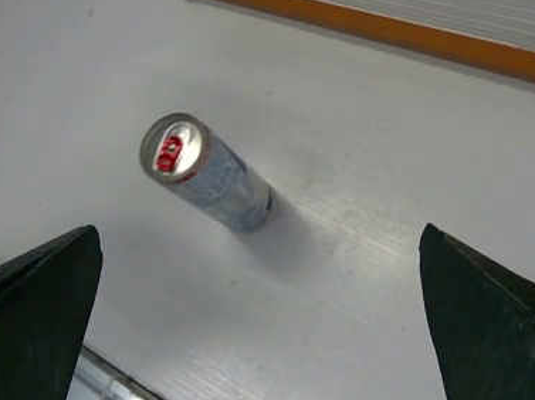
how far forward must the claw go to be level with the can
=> The can: 0.167 meters.
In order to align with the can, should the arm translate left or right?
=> Left for the can.
